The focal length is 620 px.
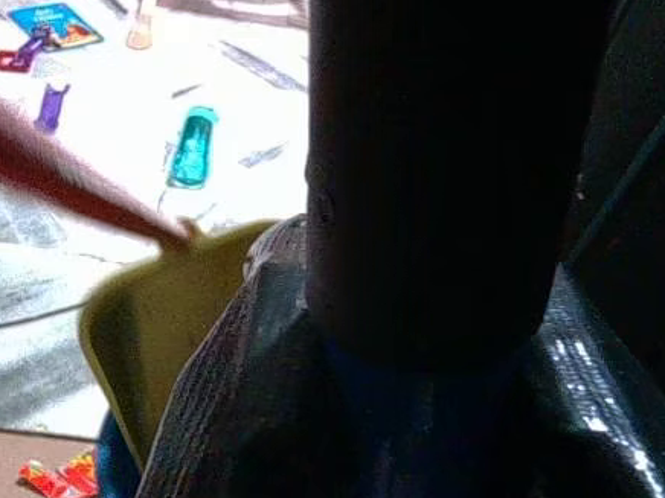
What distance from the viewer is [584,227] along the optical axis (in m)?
0.57

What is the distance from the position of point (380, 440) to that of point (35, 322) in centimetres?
99.8

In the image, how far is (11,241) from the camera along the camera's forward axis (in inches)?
41.07

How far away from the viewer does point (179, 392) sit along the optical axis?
0.06 m

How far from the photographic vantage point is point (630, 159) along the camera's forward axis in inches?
20.36

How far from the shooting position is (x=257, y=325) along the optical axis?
0.07m

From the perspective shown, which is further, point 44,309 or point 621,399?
point 44,309

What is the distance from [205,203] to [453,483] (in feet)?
3.81

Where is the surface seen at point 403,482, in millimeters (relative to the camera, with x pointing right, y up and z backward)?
(8, -25, -68)

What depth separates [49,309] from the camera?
3.181 ft

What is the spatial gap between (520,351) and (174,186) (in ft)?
3.93

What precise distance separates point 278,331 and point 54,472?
0.88m

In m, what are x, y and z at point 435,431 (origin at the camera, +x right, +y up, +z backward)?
(0.010, -0.018, -0.063)

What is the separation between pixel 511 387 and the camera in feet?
0.21

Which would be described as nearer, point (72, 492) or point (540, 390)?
point (540, 390)

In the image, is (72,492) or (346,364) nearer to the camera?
(346,364)

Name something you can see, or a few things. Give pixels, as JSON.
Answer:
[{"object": "yellow dustpan", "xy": [177, 306]}]

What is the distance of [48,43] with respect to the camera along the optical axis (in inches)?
57.44
